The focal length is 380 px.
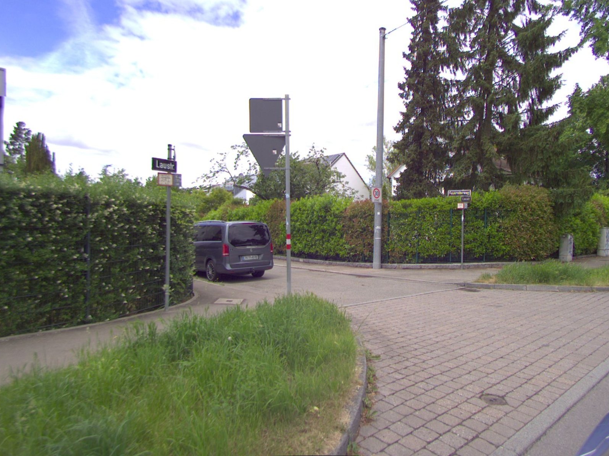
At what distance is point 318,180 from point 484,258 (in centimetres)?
1157

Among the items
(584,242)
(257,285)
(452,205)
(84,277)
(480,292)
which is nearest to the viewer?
(84,277)

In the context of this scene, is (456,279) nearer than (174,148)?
No

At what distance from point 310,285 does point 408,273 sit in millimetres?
4241

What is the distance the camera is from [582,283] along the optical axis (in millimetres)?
9645

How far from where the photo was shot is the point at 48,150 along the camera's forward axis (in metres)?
34.3

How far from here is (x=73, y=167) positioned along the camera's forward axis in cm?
537

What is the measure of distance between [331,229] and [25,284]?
13.1 m

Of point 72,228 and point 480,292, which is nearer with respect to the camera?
point 72,228

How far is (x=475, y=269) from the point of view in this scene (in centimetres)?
1312

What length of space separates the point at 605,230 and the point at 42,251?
22.7 m

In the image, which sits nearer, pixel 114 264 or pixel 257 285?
pixel 114 264

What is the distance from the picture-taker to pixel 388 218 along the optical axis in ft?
48.5

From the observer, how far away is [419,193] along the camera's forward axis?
15.8 meters

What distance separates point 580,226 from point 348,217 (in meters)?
10.2

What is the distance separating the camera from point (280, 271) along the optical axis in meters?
15.0

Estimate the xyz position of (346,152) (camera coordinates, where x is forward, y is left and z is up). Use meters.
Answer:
(42.88, -4.78, 8.27)

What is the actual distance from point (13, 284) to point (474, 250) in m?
13.2

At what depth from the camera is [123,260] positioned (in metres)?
5.82

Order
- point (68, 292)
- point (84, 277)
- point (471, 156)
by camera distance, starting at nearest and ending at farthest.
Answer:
1. point (68, 292)
2. point (84, 277)
3. point (471, 156)

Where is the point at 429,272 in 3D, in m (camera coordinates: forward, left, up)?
(12.81, -4.31, -1.47)

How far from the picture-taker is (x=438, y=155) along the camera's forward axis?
16.3 m

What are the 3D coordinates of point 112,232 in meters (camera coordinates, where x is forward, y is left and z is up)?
(5.53, 2.75, -0.06)
